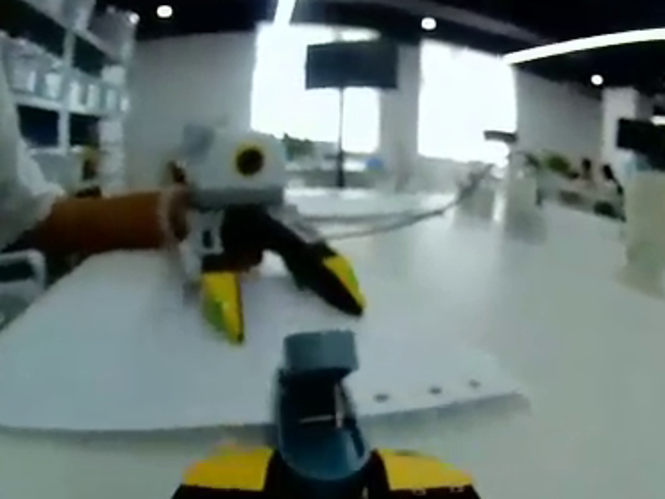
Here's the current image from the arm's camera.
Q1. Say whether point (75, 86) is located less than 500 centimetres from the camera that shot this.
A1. Yes

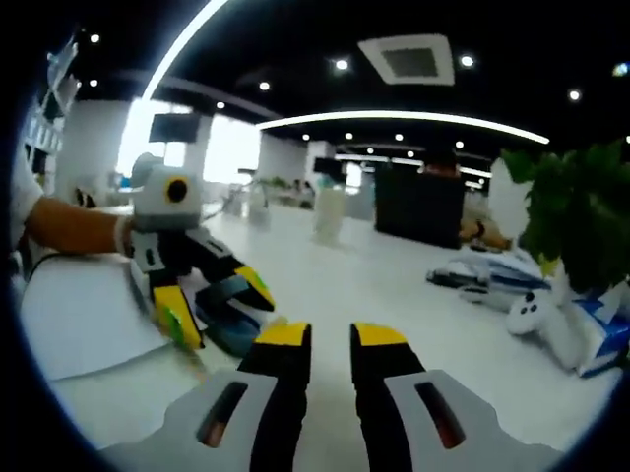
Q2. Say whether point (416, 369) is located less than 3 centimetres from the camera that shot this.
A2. No

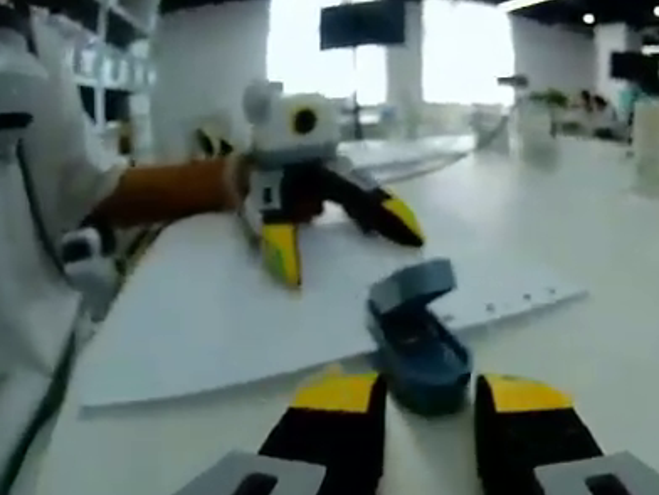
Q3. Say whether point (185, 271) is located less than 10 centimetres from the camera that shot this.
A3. No

